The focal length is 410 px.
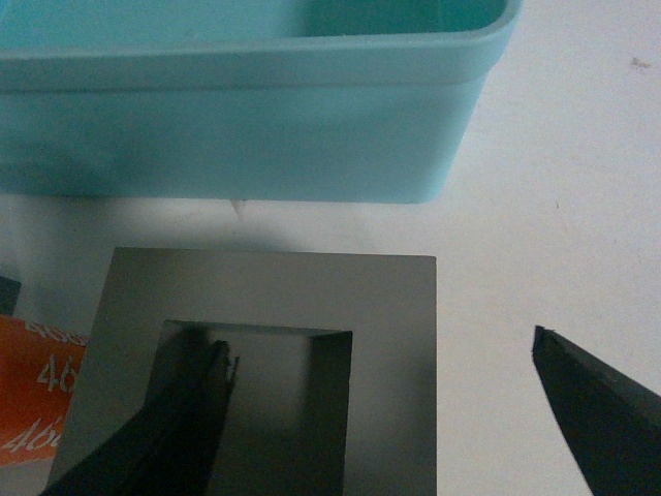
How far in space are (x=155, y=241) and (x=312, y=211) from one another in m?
0.084

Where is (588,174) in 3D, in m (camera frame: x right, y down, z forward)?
(0.123, -0.038, 0.195)

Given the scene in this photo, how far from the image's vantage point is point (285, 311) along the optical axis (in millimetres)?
104

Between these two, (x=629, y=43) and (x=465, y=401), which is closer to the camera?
(x=465, y=401)

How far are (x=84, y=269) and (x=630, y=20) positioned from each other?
324 mm

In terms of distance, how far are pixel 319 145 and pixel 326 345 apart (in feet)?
0.254

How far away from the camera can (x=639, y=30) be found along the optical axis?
0.723 ft

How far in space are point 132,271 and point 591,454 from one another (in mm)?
118

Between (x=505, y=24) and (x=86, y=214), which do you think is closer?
(x=505, y=24)

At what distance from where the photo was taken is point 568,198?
0.629ft

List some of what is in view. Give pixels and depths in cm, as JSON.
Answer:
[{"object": "square-recess cube", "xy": [392, 310], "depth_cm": 10.1}]

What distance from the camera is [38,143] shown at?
0.553 feet

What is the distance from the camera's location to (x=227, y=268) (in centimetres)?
11.1

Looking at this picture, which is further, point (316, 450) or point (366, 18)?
point (366, 18)

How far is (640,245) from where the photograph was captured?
180 mm

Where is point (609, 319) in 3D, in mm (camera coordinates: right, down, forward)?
(117, 28, 171)

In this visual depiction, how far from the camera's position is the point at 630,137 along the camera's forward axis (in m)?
0.199

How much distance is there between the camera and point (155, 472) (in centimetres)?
6.7
